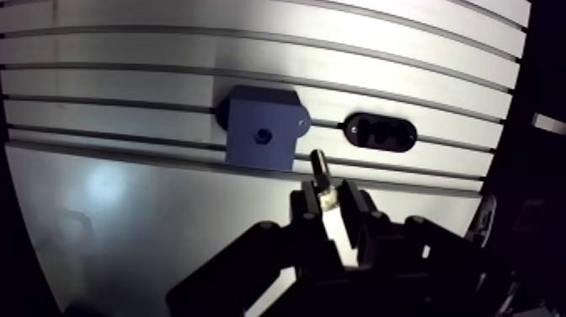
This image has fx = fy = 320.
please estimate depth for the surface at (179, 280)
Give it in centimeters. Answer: 51.4 centimeters
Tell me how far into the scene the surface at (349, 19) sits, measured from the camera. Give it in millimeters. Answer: 352 millimeters
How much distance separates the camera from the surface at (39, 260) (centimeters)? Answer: 50.9 centimeters
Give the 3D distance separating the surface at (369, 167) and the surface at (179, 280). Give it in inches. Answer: 14.2 inches
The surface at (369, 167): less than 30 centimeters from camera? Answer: no
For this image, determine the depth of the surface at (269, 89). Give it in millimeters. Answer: 380 millimeters
